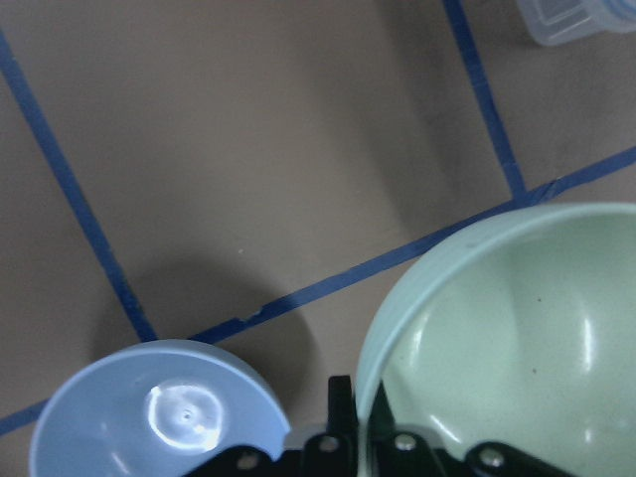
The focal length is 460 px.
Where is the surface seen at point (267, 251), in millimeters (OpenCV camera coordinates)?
(-31, 8, 278)

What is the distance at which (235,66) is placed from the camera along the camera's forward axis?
261mm

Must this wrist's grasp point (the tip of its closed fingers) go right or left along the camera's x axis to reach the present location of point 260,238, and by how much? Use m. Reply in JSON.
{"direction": "left", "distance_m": 0.047}

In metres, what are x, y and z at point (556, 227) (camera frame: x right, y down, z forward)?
(0.084, -0.004, 0.164)

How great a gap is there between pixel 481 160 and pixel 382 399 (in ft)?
0.610

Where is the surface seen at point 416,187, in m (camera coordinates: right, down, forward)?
(0.058, -0.031, 0.278)

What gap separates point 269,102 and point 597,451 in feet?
0.746

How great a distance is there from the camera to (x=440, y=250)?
0.165 metres

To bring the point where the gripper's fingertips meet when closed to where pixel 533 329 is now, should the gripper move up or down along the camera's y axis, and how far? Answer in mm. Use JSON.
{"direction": "up", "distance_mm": 22}

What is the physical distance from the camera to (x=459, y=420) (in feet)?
0.614

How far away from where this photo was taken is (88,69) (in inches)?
10.06

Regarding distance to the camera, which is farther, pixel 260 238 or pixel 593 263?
pixel 260 238

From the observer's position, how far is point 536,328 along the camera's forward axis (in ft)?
0.594

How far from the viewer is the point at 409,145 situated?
27.4 centimetres

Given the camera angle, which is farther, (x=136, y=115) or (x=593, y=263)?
(x=136, y=115)

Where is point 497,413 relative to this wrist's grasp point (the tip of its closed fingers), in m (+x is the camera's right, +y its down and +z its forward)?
(0.060, 0.013, 0.026)

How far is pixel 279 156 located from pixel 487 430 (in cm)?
17.6

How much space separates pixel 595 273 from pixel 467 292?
4.6 cm

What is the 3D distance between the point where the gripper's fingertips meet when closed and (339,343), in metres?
0.129

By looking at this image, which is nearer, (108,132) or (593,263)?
(593,263)

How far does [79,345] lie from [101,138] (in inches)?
4.88

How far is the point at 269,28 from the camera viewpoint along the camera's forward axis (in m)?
0.259

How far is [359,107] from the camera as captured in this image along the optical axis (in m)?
0.269

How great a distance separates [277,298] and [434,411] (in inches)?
4.89

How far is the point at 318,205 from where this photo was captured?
0.904ft
